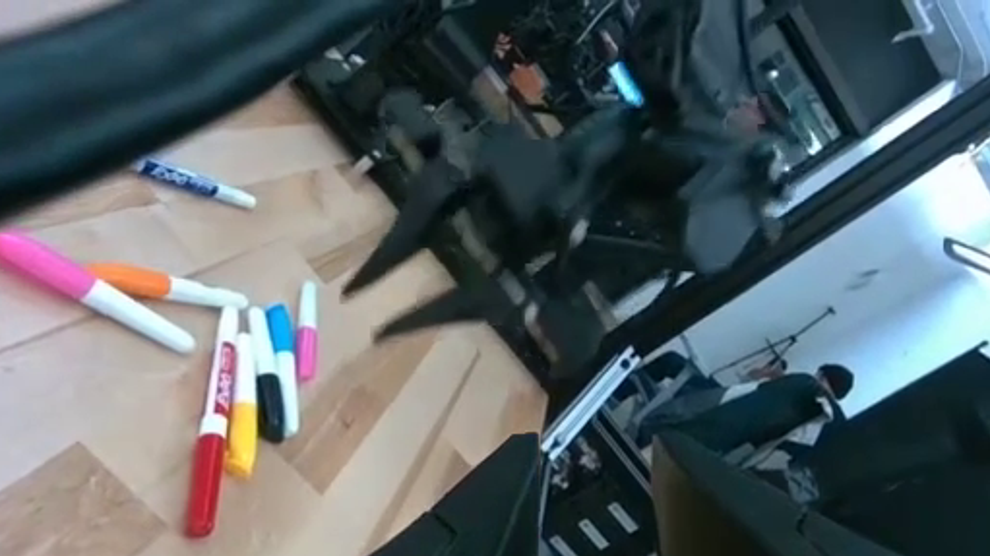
**Need to align with the marker located at (18, 250): what's my horizontal and vertical correction in centimetres?**
Left: 22.2 centimeters; up: 0.9 centimeters

**Estimate how much forward motion is left before the fingertips come level with the marker located at (18, 250). I need it in centimetres.**
15.2 centimeters

